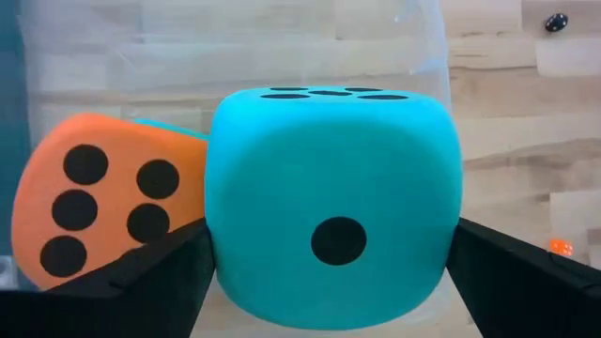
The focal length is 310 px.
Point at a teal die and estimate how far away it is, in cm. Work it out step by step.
Location: (332, 187)
Opposite edges: (206, 208), (459, 208)
Size in pixels = 459 - 206 = 253 px
Actual size ~ 7.8 cm
Distance from the camera = focal length * actual size / size in pixels = 310 * 7.8 / 253 = 9.6 cm
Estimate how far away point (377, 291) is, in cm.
9.6
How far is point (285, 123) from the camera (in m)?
0.087
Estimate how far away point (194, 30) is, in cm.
29.0
